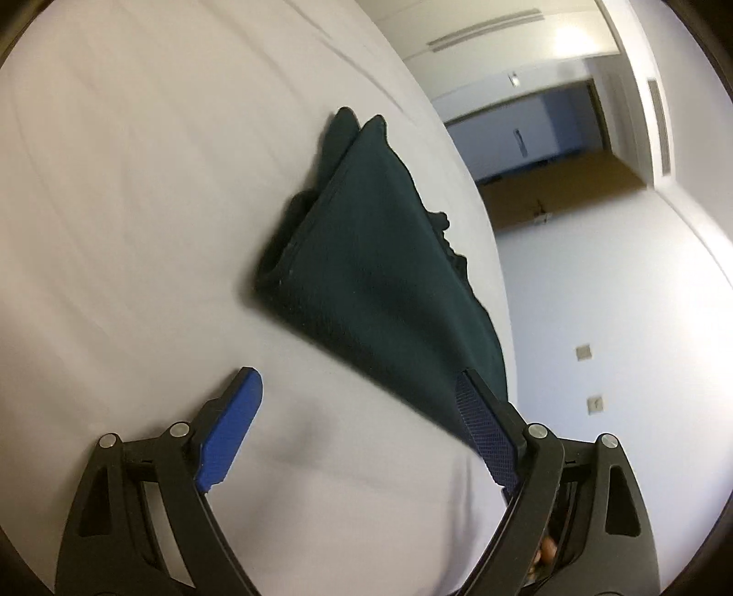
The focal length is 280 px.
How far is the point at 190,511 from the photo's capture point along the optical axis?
0.131 feet

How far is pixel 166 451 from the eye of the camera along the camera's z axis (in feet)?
0.18

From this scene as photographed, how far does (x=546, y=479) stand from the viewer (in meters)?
0.05

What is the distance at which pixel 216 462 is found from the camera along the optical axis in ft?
0.21

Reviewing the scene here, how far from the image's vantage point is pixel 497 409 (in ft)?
0.28

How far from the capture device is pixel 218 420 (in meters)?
0.07

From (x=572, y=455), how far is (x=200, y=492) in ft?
0.34

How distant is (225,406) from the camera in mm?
82

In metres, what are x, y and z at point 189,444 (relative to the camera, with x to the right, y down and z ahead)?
(-0.050, 0.041, 0.062)

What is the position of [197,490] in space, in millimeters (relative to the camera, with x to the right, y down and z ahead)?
(-40, 45, 47)

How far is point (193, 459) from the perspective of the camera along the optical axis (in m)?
0.06

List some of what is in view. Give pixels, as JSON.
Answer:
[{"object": "white bed", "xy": [137, 206]}, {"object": "dark green knitted garment", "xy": [380, 270]}, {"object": "doorway", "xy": [536, 133]}]
